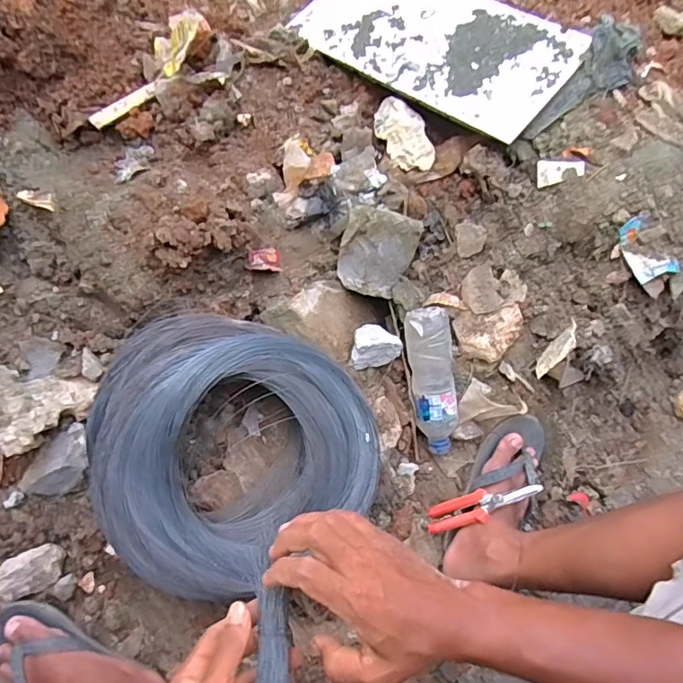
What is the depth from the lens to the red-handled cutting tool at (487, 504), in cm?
78.8
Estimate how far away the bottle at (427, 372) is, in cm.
79.8
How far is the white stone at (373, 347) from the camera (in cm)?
84.6
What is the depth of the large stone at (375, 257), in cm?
82.8
